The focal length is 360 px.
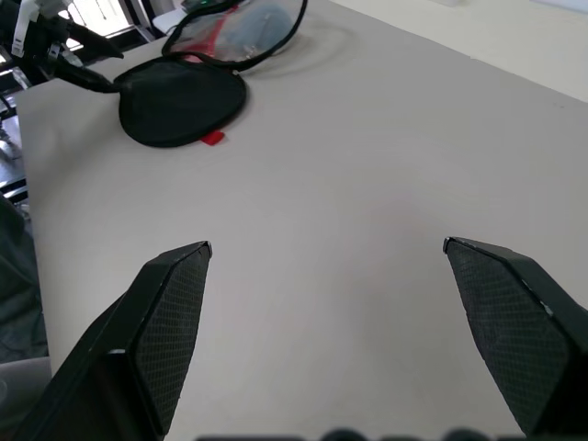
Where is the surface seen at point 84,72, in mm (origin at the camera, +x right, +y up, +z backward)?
(-239, 172, -418)

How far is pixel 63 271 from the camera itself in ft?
1.021

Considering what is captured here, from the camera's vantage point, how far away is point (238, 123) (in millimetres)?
408

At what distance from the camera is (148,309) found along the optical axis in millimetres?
65

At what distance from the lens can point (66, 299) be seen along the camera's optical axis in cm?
29.3

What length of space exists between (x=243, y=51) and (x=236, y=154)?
194mm

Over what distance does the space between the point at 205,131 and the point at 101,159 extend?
0.124 metres

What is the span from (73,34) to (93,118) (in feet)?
0.325

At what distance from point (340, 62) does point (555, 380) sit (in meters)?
0.455

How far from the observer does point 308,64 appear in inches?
18.21

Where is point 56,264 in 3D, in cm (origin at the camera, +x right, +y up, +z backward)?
(-20.6, -3.9, -31.8)

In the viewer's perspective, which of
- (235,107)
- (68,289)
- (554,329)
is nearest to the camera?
(554,329)

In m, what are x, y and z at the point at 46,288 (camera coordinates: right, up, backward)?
(-0.205, -0.057, -0.303)

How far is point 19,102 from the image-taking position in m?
0.532

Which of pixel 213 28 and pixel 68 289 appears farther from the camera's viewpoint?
pixel 213 28

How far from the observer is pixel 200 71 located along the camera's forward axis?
476 mm

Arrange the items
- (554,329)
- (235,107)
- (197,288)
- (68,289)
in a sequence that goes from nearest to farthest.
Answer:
(554,329) → (197,288) → (68,289) → (235,107)

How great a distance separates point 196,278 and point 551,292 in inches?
2.99

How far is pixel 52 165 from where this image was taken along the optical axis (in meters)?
0.414

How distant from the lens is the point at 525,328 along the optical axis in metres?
0.069

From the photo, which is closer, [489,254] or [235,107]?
[489,254]

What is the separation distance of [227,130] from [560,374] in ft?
1.257
